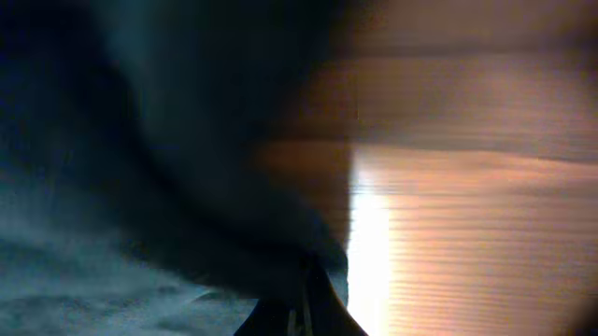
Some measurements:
In terms of distance to the camera, which is greater: the spot at (306, 95) or the spot at (249, 230)? Answer in a sentence.
Ranking the spot at (306, 95) and the spot at (249, 230) by depth, the farther comes out as the spot at (249, 230).
In terms of distance to the camera, which is greater: the spot at (317, 308) or the spot at (94, 97)? Answer in a sentence.
Ranking the spot at (317, 308) and the spot at (94, 97) by depth, the farther comes out as the spot at (94, 97).
In terms of distance to the camera, which is greater: the spot at (574, 263) or the spot at (362, 322)? Answer in a sentence.
Ranking the spot at (574, 263) and the spot at (362, 322) by depth, the farther comes out as the spot at (362, 322).
What's the depth to the spot at (447, 148) in cm? Answer in a sentence.
Relative to the camera, the spot at (447, 148) sits at a depth of 9.7cm.
Based on this photo, what's the distance between the spot at (317, 308) and the spot at (574, 263) in cm? Answer in a sentence.
The straight-line distance between the spot at (317, 308) and the spot at (574, 263) is 11.2cm.
